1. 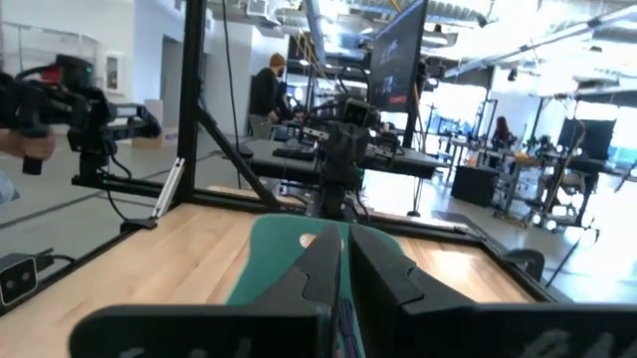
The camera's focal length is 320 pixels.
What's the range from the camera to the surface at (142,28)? 181.6 inches
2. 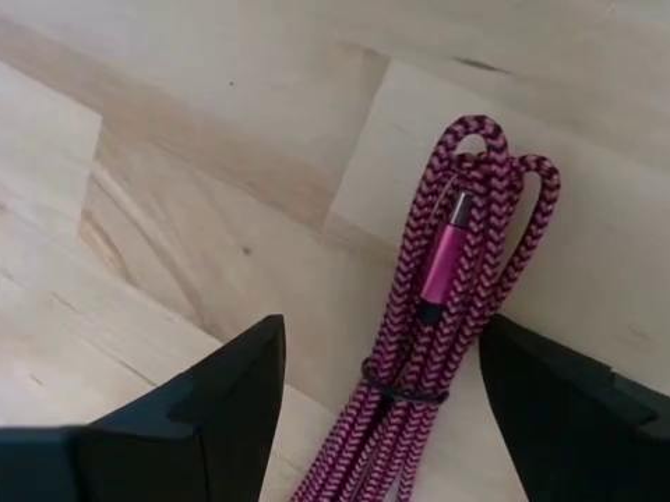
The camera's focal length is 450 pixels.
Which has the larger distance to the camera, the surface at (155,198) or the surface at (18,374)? The surface at (18,374)
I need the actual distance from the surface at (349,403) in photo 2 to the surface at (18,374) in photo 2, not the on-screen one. 5.3 inches
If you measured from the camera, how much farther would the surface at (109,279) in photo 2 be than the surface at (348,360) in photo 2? 0.9 inches
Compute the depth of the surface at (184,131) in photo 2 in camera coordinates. 4.9 inches
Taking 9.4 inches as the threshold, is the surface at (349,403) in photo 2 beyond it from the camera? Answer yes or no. No
